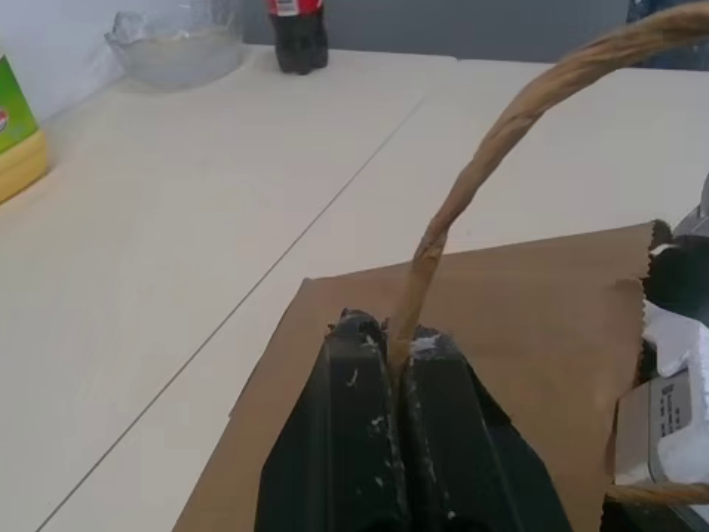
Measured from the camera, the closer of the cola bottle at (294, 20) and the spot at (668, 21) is the spot at (668, 21).
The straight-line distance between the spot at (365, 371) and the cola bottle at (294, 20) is 60.9 centimetres.
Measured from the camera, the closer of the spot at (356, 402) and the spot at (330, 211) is the spot at (356, 402).
